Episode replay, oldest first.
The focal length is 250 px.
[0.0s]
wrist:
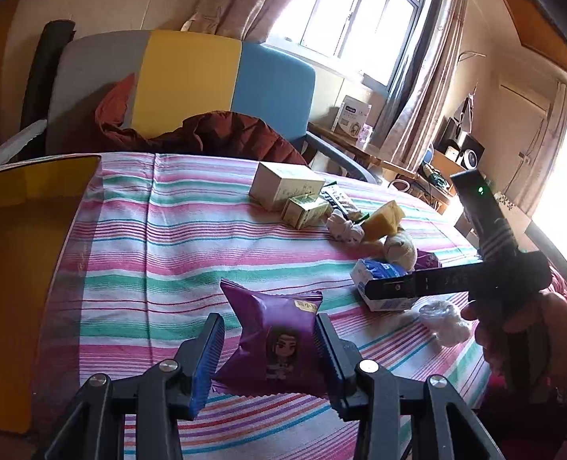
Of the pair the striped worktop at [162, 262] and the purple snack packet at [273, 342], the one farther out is the striped worktop.
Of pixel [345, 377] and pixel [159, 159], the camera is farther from pixel [159, 159].
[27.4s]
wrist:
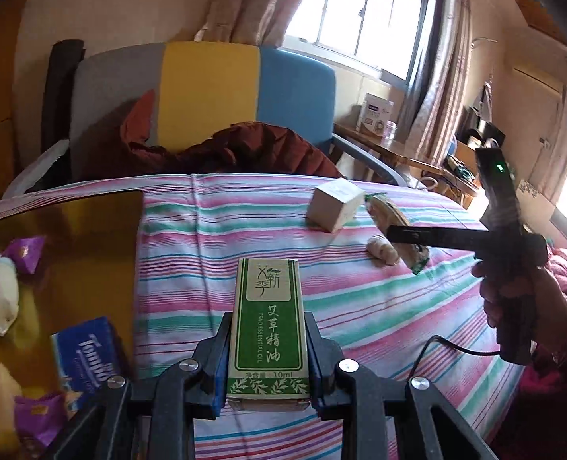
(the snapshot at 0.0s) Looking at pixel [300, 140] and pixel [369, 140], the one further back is pixel [369, 140].
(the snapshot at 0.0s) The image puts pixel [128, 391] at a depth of 5.6 centimetres.
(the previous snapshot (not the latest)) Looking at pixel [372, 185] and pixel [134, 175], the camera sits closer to pixel [134, 175].
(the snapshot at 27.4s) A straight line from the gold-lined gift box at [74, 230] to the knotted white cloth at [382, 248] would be 40.5 centimetres long.
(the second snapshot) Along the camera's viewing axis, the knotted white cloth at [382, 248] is 31.5 centimetres out.
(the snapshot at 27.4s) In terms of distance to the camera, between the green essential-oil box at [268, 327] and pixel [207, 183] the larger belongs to pixel [207, 183].
